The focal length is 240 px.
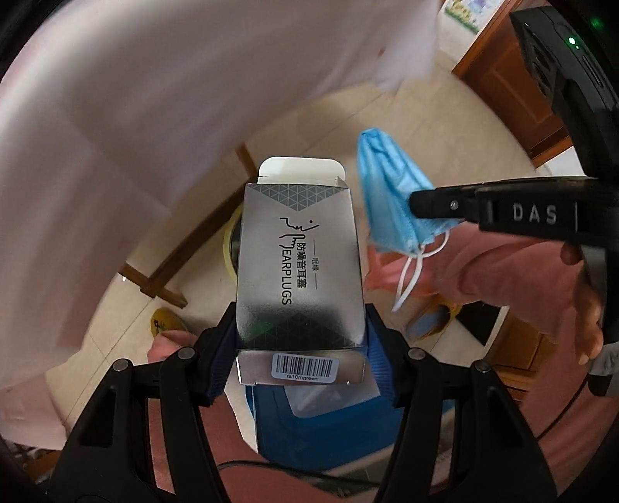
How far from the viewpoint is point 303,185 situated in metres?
0.128

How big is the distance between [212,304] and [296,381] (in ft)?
2.115

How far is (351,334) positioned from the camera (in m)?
0.104

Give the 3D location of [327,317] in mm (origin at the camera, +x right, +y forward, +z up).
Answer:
(10, 106, -33)

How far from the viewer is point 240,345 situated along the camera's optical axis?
0.099m

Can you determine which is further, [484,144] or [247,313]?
[484,144]

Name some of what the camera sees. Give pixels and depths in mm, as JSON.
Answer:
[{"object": "box", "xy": [300, 267], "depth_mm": 114}]

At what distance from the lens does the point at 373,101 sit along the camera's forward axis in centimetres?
89.6

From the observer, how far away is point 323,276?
4.47 inches

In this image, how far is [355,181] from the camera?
796 mm

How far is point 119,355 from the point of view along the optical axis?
598mm

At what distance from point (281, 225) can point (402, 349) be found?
8.2 cm

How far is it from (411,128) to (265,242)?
105.0 cm

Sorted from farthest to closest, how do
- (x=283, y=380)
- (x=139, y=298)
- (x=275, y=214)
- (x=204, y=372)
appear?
1. (x=139, y=298)
2. (x=275, y=214)
3. (x=283, y=380)
4. (x=204, y=372)

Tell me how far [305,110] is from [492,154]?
107.1 cm

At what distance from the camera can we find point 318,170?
5.43 inches

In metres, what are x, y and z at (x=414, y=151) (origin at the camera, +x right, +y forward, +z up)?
(0.454, 0.857, 0.389)

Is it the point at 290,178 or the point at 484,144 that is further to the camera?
the point at 484,144
